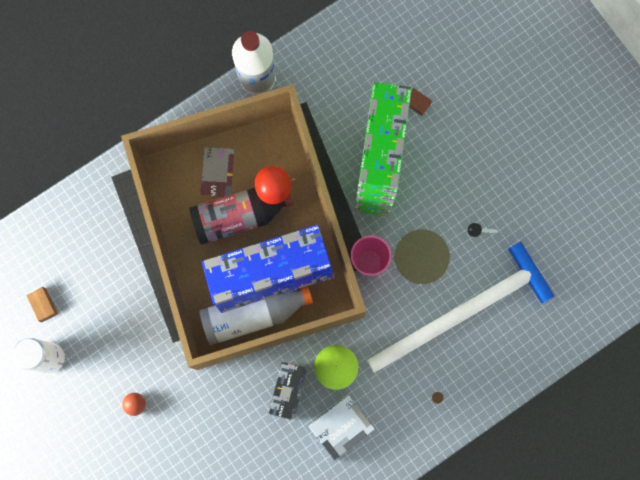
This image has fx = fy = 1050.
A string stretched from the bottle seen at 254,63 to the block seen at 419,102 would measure 31 cm.
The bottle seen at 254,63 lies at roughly 173 cm from the camera.
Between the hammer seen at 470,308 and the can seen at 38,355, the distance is 72 cm.
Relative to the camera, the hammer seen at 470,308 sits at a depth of 178 cm.
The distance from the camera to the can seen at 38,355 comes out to 167 cm.
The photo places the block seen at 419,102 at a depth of 185 cm.
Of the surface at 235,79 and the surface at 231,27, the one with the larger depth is the surface at 231,27.
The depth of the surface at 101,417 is 178 cm.
